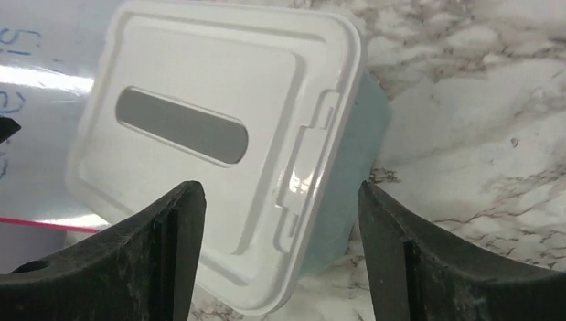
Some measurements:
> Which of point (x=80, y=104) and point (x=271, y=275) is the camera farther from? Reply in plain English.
That's point (x=80, y=104).
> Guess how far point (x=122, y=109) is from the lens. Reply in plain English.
It's roughly 14.6in from the lens.
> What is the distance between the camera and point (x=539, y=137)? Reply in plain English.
Around 12.0in.
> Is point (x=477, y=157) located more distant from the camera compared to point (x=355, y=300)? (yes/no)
no
